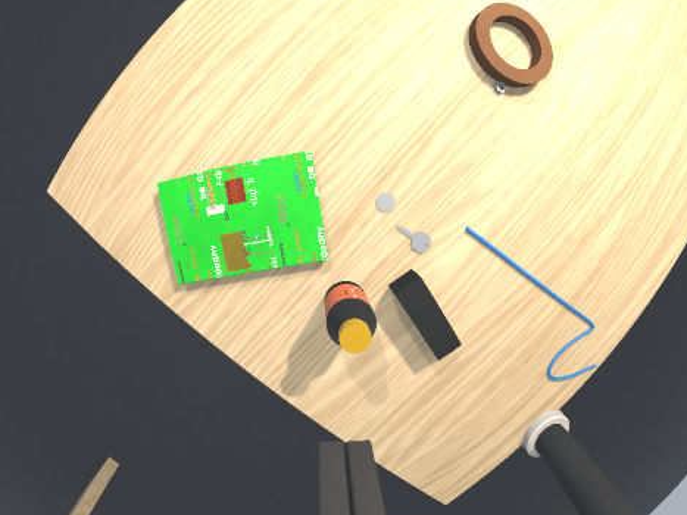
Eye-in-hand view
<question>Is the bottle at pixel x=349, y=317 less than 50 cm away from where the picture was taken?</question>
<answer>yes</answer>
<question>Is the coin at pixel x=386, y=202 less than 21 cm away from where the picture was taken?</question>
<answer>no</answer>
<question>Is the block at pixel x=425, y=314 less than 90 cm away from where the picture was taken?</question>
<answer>yes</answer>
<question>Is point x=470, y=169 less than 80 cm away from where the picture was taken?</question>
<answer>yes</answer>
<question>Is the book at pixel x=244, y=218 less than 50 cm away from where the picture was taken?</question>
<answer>yes</answer>
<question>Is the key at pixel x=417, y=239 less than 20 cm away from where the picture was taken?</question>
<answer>no</answer>
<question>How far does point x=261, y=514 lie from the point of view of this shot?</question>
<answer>around 160.6 cm</answer>
